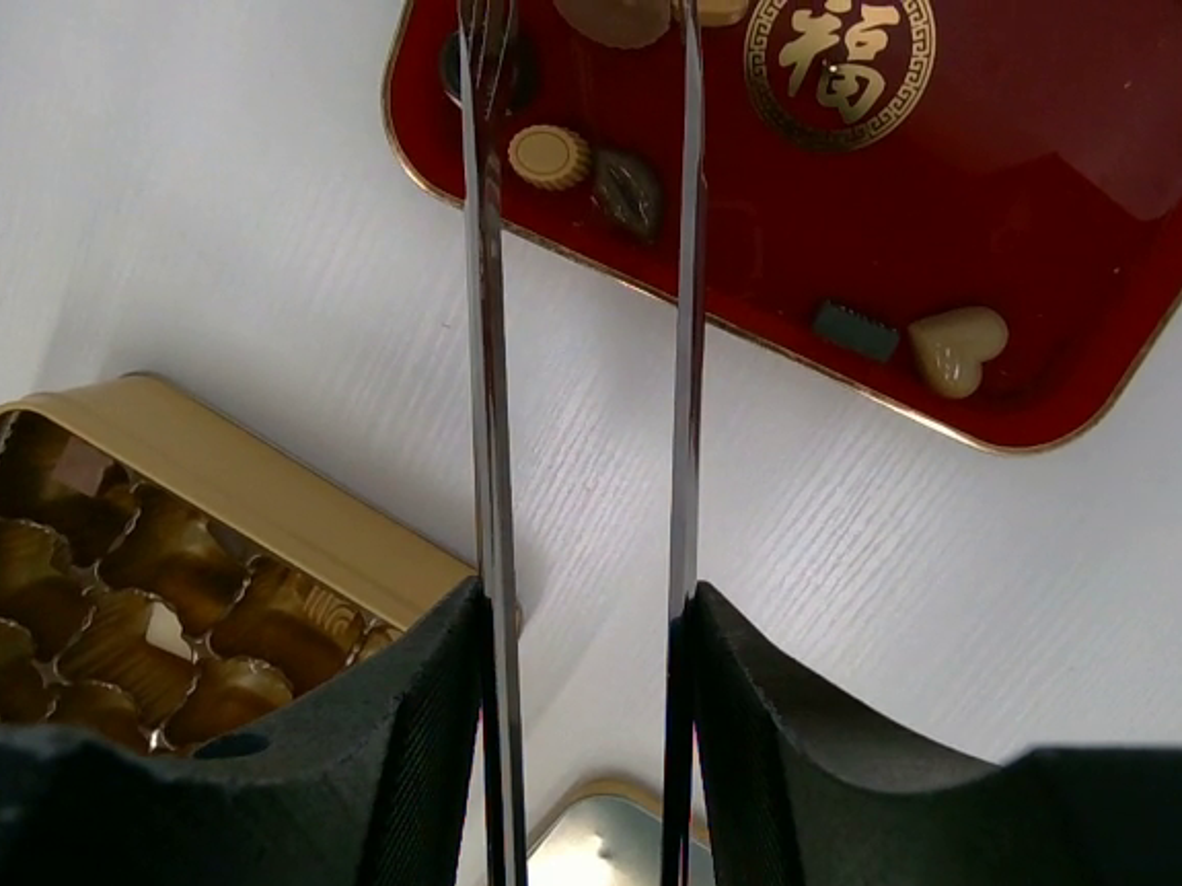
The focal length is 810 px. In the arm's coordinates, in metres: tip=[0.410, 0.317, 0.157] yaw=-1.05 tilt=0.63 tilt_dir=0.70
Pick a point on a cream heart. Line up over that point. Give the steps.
Cream heart: pixel (956, 340)
Where the gripper would land: (642, 446)
Gap right in the image ≈ 0.097 m
Gap up in the image ≈ 0.039 m
Image right, in the arm's axes = (cos(yaw), sin(yaw)) = (cos(-1.05), sin(-1.05)) = (0.498, -0.867)
Image up, in the arm's axes = (-sin(yaw), cos(yaw)) = (0.867, 0.498)
Move = gap right * image right + gap up * image up = 0.097 * (0.498, -0.867) + 0.039 * (0.867, 0.498) = (0.082, -0.065) m
Goal = tip + move = (0.410, 0.317) + (0.082, -0.065) = (0.492, 0.252) m
Length of the move = sqrt(0.082^2 + (-0.065)^2) = 0.105 m
Lined up already (within 0.02 m)? 0.105 >= 0.02, so no
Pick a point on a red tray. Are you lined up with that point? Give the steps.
Red tray: pixel (1053, 169)
Where the gripper would land: (642, 446)
Gap right in the image ≈ 0.122 m
Gap up in the image ≈ 0.089 m
Image right, in the arm's axes = (cos(yaw), sin(yaw)) = (cos(-1.05), sin(-1.05)) = (0.498, -0.867)
Image up, in the arm's axes = (-sin(yaw), cos(yaw)) = (0.867, 0.498)
Move = gap right * image right + gap up * image up = 0.122 * (0.498, -0.867) + 0.089 * (0.867, 0.498) = (0.138, -0.061) m
Goal = tip + move = (0.410, 0.317) + (0.138, -0.061) = (0.548, 0.256) m
Length of the move = sqrt(0.138^2 + (-0.061)^2) = 0.151 m
Lined up (within 0.02 m)? 0.151 >= 0.02, so no
